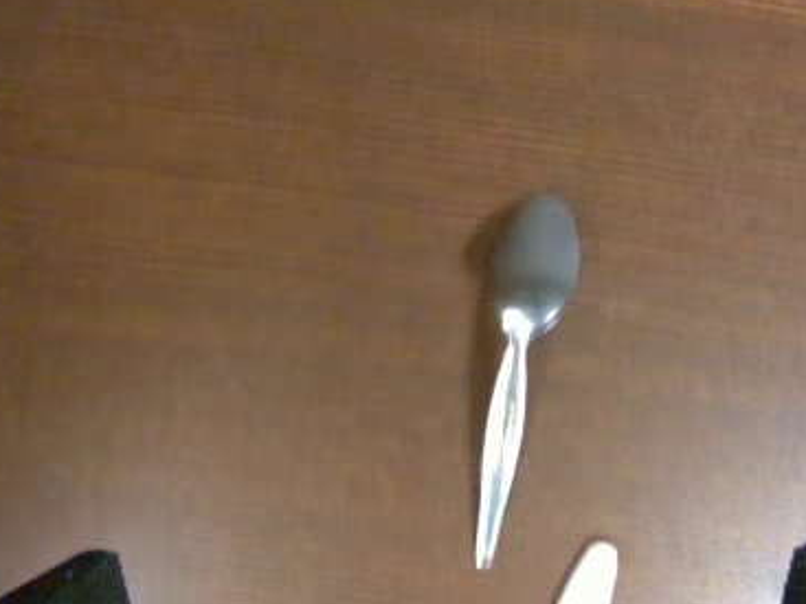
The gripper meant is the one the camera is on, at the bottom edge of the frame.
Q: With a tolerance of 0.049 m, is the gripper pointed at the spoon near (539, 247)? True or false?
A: true
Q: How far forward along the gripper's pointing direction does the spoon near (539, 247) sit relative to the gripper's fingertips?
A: Roughly 0.151 m.
